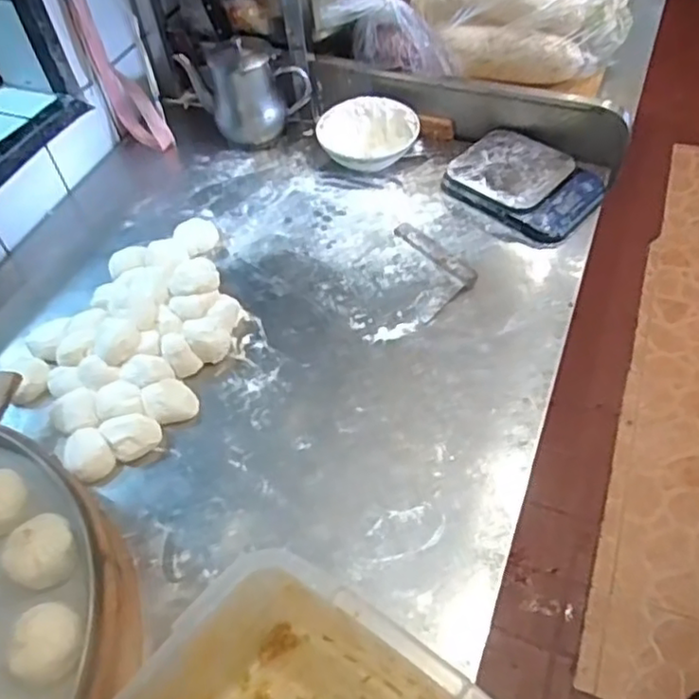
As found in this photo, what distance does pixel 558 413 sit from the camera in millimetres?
1588

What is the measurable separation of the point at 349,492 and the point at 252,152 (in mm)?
636

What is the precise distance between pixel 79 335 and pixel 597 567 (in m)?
1.15

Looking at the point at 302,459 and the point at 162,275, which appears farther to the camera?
the point at 162,275

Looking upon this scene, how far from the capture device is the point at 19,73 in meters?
1.02

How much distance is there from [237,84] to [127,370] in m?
0.51

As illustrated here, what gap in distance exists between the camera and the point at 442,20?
1216 mm

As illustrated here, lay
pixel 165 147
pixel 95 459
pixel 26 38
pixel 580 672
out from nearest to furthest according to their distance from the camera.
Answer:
1. pixel 95 459
2. pixel 26 38
3. pixel 165 147
4. pixel 580 672

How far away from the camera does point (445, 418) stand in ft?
2.49

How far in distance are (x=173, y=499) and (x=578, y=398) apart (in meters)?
1.17

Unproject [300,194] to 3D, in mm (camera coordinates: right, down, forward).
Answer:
(-76, -241, 1021)

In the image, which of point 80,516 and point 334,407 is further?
point 334,407

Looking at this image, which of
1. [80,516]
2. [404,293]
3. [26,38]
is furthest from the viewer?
[26,38]

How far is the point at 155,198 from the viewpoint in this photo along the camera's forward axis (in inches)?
41.57

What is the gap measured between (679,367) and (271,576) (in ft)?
4.83

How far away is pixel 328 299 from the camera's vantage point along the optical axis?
88.3cm

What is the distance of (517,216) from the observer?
930mm

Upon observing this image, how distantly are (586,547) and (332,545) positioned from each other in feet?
3.16

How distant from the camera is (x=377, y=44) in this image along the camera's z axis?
3.384ft

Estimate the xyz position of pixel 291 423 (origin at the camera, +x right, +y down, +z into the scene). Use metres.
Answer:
(-0.068, 0.087, 0.769)

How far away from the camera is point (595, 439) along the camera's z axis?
157.5cm

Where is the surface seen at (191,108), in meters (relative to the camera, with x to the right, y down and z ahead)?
(-0.291, -0.445, 1.211)

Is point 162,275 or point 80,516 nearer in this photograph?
point 80,516
